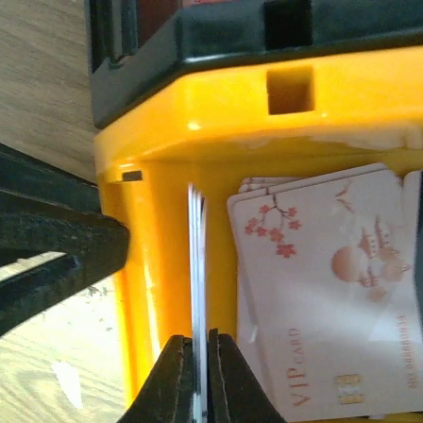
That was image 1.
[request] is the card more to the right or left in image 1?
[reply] Right.
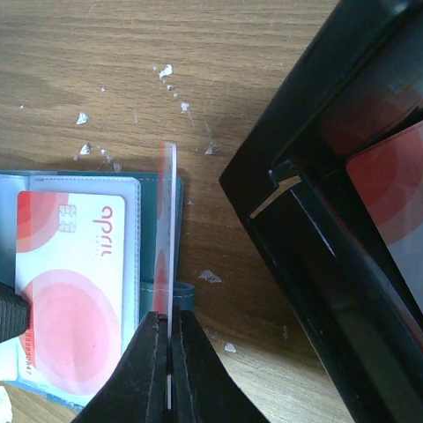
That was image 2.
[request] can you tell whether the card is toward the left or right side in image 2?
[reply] Left.
